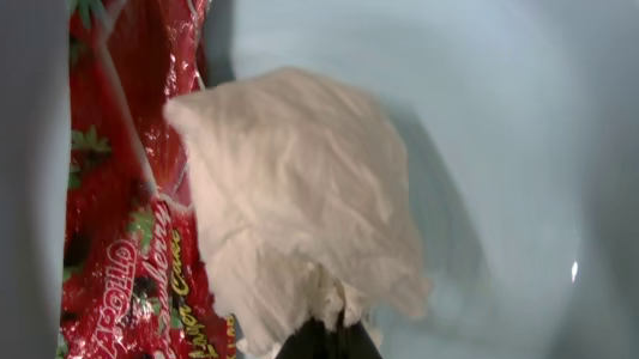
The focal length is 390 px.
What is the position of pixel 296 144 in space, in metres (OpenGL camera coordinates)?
(-0.005, 0.007, -0.081)

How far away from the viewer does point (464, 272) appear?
0.10 meters

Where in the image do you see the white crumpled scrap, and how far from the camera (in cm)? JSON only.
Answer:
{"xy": [296, 199], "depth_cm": 7.9}

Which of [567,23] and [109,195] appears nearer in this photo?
[567,23]

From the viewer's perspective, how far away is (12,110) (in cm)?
10.7

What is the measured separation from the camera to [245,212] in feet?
0.26

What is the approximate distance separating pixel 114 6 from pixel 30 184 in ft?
0.20

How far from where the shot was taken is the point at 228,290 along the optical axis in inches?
3.29

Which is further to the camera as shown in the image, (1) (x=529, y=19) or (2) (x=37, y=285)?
(2) (x=37, y=285)

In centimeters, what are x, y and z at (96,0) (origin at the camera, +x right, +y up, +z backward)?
(-5.0, 4.0, -8.8)

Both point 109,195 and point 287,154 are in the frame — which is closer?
point 287,154

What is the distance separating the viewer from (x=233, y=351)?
0.11m

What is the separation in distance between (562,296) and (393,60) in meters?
0.07

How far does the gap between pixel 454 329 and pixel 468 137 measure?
0.167ft

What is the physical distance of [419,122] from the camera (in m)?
0.10

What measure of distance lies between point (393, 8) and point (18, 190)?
0.12m

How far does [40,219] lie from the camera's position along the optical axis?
11.6 centimetres

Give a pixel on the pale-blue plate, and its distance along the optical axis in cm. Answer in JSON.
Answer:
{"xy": [524, 151], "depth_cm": 9.0}

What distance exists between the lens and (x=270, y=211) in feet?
0.26

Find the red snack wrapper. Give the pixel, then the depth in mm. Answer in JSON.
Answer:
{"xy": [128, 211], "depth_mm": 107}
